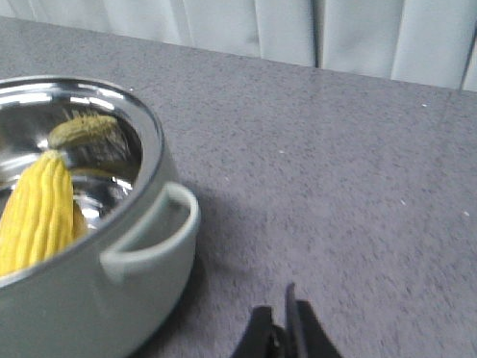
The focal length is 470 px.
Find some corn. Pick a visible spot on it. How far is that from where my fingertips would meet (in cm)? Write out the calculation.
Where the fingertips would meet: pixel (286, 341), depth ≈ 11.7 cm
Corn: pixel (37, 224), depth ≈ 33.7 cm
Forward = object depth − fingertip depth = 33.7 − 11.7 = 22.0 cm
Right of the fingertips ≈ -17.0 cm
Down from the fingertips ≈ -2.2 cm
Distance = √(forward² + right² + down²) = √(22.0² + (-17.0)² + (-2.2)²) = 27.9 cm
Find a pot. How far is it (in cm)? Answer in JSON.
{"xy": [53, 323], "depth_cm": 27.2}
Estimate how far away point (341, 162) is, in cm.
51.8
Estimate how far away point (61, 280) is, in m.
0.258
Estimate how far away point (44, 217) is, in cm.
34.4
